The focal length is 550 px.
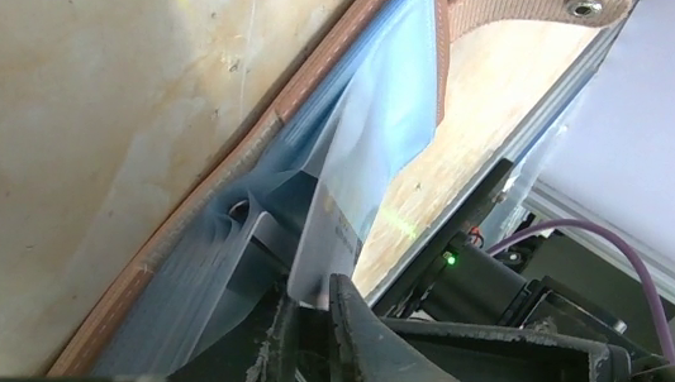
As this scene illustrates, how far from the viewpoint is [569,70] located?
1.507 feet

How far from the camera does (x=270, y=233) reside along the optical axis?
0.410ft

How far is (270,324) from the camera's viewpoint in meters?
0.114

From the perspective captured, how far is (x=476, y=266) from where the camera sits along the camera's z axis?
385 millimetres

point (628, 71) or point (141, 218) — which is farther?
point (628, 71)

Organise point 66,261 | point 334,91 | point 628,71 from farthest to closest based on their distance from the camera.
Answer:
point 628,71 > point 334,91 > point 66,261

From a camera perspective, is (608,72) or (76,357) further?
(608,72)

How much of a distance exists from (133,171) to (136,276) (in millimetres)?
27

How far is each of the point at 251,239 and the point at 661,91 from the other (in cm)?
57.0

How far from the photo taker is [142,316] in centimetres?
11.4

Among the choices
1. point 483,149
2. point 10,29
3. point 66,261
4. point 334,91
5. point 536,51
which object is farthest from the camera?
point 483,149

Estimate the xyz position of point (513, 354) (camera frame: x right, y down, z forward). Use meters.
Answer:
(0.046, 0.043, 0.144)

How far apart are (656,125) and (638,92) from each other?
41 mm

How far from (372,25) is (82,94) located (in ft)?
0.229

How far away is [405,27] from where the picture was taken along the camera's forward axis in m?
0.134

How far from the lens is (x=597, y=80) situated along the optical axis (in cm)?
60.0

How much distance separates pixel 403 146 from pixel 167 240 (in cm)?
9.8

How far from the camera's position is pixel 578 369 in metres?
0.135

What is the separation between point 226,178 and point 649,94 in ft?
1.886

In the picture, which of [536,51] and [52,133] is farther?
[536,51]

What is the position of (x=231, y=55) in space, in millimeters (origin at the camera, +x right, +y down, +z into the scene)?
(-20, -25, 100)

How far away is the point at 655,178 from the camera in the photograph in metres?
0.634

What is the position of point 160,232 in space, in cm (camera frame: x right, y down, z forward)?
(-3.7, 0.9, 11.3)
